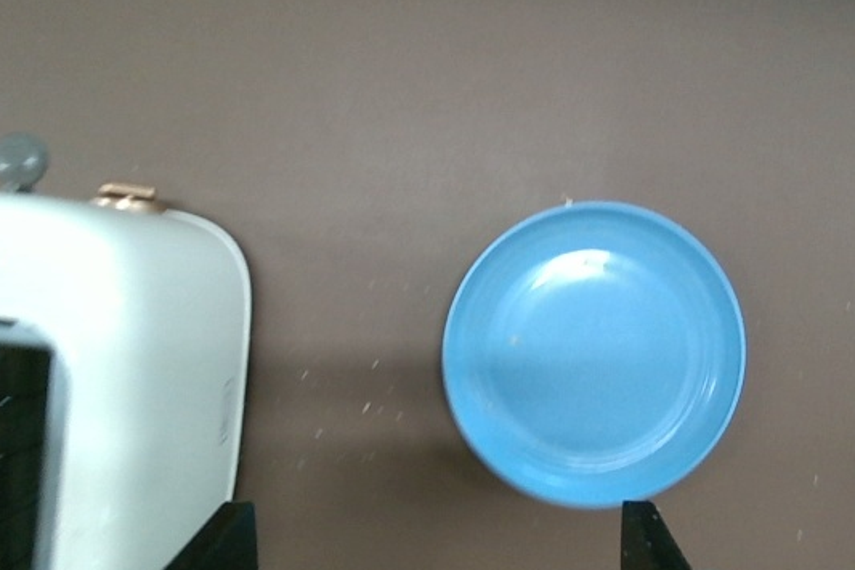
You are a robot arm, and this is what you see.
**In gripper-forward terms, how far away is the toaster from the tips, in centimetres?**
9.6

**Gripper aimed at the blue plate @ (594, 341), within 4.8 cm?**
no

**Determine whether the toaster is positioned to the right of the gripper in the frame.**
no

